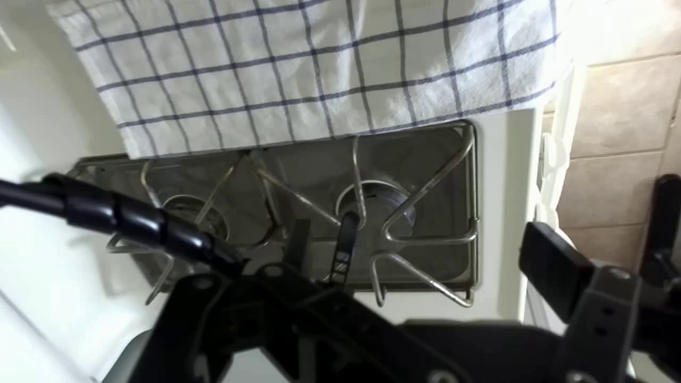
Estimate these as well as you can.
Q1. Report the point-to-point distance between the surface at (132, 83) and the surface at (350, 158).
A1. My estimate is 8.6 in.

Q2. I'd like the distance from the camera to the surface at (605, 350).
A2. Approximately 3.0 in.

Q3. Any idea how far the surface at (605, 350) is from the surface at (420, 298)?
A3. They're about 16.2 in apart.

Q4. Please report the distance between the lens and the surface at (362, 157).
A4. I'd say 14.9 in.

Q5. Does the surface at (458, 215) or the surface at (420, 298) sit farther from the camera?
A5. It would be the surface at (420, 298).

